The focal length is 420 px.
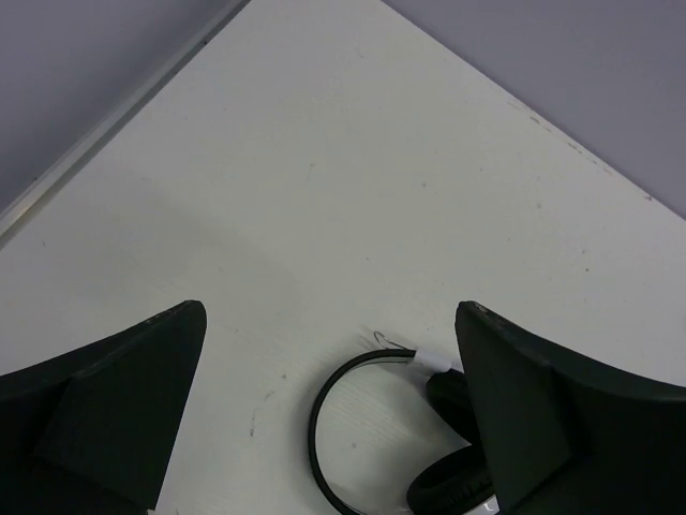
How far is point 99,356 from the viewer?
3.76 inches

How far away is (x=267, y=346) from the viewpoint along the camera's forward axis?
1.256ft

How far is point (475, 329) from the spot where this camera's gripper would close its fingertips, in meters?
0.051

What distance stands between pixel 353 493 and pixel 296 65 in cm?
45.8

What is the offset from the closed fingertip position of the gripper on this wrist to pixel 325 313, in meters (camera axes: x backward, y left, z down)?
(-0.260, 0.014, 0.033)

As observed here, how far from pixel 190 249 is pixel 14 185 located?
0.523 ft

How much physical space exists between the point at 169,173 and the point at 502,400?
385 mm

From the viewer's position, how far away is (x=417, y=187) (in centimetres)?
49.5

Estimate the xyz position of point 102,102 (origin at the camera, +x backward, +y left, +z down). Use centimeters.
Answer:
(-41.1, 24.1, -15.9)

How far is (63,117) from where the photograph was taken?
0.387 metres

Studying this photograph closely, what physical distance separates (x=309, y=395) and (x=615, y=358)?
387 mm

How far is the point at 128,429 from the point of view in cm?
9.7

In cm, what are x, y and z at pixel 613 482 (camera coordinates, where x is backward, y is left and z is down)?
(-6.6, -4.3, 3.5)

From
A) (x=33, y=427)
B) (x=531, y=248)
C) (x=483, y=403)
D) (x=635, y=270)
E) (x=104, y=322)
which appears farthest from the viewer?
(x=635, y=270)

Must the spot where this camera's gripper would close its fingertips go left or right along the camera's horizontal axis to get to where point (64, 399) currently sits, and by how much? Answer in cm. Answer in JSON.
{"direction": "left", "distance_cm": 4.6}

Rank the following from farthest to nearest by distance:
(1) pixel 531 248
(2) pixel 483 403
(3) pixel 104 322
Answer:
(1) pixel 531 248 → (3) pixel 104 322 → (2) pixel 483 403

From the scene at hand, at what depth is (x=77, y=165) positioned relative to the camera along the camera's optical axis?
38.3 cm

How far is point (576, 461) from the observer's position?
7.3 centimetres

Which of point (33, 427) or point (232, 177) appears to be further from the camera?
point (232, 177)

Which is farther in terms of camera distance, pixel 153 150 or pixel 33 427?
pixel 153 150

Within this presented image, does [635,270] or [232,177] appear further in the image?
[635,270]

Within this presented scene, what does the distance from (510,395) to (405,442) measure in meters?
0.325

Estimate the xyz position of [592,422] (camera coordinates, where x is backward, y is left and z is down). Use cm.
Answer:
(-6.8, -4.0, 2.6)

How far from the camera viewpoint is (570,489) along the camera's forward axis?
3.04 inches

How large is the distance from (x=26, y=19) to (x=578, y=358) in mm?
408

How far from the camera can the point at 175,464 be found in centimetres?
33.2

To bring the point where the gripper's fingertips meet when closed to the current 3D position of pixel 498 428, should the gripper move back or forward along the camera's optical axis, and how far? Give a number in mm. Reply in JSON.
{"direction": "back", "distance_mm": 40}
